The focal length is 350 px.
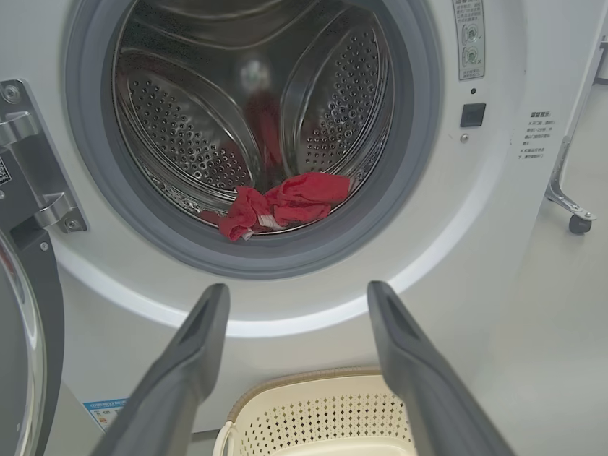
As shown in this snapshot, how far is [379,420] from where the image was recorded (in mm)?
477

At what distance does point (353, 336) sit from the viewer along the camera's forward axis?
42.2 cm

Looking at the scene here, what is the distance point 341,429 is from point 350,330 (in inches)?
6.93

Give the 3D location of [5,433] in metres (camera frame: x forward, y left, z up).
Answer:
(0.194, 0.183, -0.126)

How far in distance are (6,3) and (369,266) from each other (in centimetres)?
37.8

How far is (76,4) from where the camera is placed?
24.9 centimetres

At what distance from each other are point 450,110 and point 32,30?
0.34m

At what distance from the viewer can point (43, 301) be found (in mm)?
267

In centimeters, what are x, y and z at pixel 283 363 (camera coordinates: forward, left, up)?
(43.0, 2.5, -17.3)

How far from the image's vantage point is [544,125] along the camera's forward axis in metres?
0.33

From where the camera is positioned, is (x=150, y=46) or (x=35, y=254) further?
(x=150, y=46)

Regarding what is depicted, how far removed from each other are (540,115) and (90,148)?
390mm

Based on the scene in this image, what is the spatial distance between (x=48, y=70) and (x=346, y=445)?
1.792 ft

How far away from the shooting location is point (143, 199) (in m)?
0.33

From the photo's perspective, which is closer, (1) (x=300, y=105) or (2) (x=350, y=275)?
(2) (x=350, y=275)

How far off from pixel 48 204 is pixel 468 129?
0.38 meters

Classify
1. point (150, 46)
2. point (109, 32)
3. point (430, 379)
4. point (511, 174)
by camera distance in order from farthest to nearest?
1. point (150, 46)
2. point (511, 174)
3. point (109, 32)
4. point (430, 379)

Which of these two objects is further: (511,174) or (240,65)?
(240,65)

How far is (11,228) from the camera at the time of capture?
9.67 inches

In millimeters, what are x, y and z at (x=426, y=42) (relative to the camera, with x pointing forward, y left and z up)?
(289, -97, 146)

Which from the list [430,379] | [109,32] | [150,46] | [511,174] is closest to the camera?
[430,379]

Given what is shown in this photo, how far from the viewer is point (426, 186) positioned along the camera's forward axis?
0.36 meters

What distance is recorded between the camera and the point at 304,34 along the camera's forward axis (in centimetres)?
54.5
